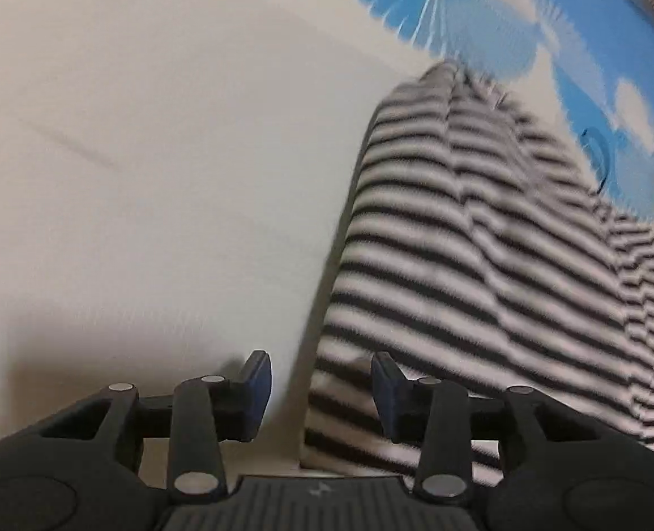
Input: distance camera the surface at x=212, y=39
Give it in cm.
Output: Around 22.8 centimetres.
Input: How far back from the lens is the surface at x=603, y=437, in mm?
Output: Around 67 millimetres.
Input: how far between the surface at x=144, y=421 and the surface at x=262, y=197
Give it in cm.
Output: Around 15.6 centimetres.
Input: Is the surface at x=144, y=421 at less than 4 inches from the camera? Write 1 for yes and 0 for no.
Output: 1
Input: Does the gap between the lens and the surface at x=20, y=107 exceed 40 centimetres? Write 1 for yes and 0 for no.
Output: 0
